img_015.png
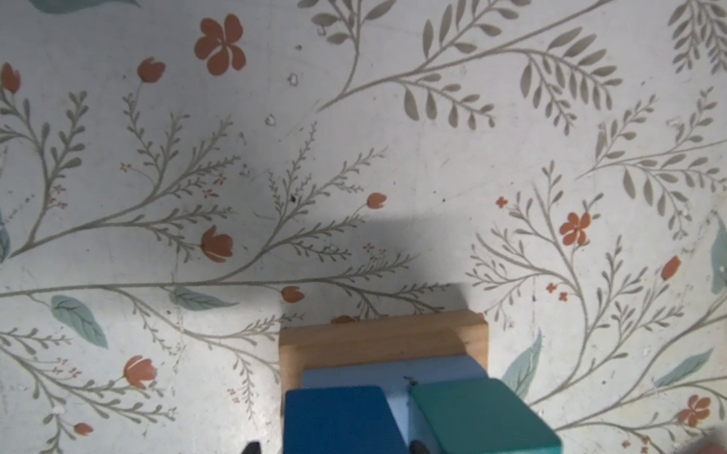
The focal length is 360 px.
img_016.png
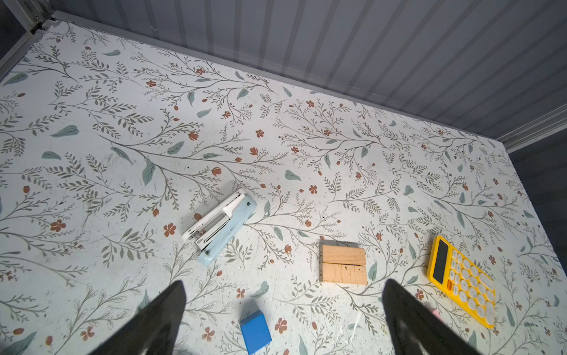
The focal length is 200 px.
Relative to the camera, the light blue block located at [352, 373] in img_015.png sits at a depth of 115mm.
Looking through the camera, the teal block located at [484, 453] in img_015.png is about 82mm away.
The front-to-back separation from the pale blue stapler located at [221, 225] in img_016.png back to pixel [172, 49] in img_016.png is 137mm.
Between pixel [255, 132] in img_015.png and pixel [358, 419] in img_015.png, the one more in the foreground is pixel [358, 419] in img_015.png.
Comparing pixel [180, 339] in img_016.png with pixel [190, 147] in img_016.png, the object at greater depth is pixel [190, 147] in img_016.png.
